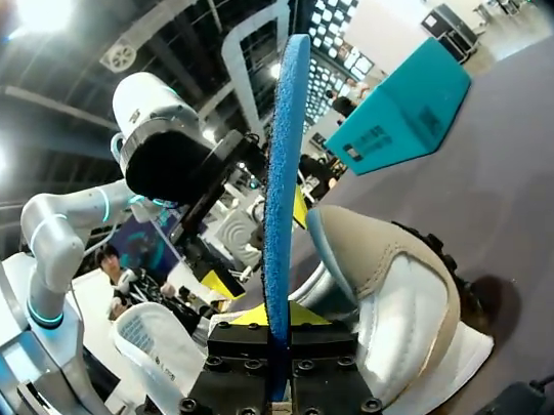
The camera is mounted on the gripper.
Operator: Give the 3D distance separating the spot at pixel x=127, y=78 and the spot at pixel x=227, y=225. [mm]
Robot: The Euclidean distance from the spot at pixel x=127, y=78 to the spot at pixel x=227, y=225 measures 3000 millimeters.
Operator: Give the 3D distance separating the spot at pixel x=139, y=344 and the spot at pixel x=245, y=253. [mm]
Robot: The Euclidean distance from the spot at pixel x=139, y=344 to the spot at pixel x=245, y=253 measures 3190 millimeters.
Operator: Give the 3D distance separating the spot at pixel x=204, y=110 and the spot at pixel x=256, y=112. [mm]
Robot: The Euclidean distance from the spot at pixel x=204, y=110 to the spot at pixel x=256, y=112 measures 2016 millimeters.
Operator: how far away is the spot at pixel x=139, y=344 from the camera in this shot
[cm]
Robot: From the lens, the spot at pixel x=139, y=344 is about 8.9 centimeters away.
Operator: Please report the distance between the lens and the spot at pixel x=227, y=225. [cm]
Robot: In camera coordinates, the spot at pixel x=227, y=225 has a depth of 315.9 centimeters.
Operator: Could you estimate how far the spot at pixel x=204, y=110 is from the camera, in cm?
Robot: Measured from the camera, the spot at pixel x=204, y=110 is 634.9 centimeters away.
